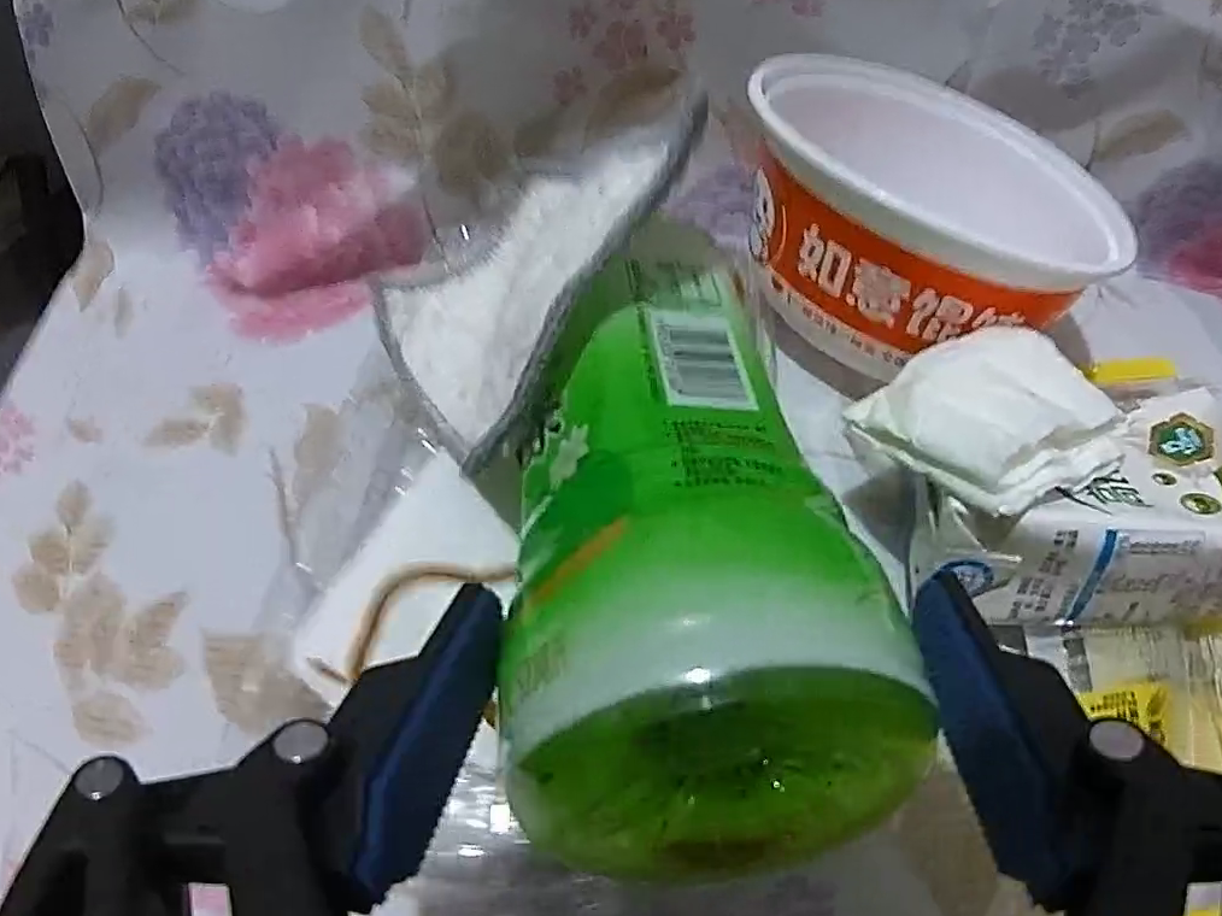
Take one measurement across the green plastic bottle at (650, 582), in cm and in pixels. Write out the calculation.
Real size ≈ 5.4 cm
Edges: (501, 659), (827, 492)
Size in the image = √((827 - 501)² + (659 - 492)²) = 366 px
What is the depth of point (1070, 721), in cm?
7.7
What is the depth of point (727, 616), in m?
0.087
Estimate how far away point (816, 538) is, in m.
0.102
